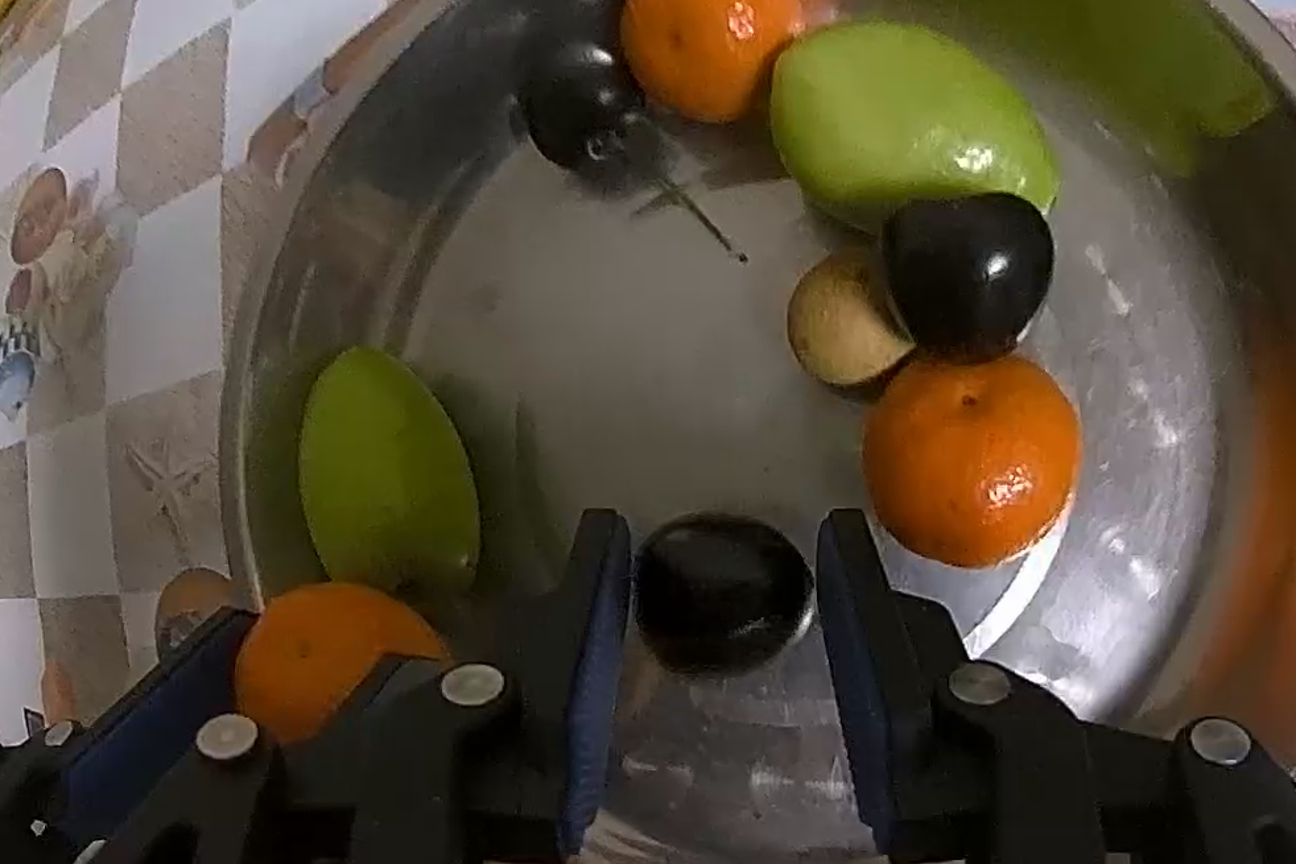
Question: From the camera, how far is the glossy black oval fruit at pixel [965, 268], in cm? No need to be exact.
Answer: 11 centimeters

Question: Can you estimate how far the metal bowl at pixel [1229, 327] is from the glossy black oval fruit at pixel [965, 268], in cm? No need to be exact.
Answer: 7 centimeters

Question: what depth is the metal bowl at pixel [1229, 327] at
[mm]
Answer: 133 millimeters

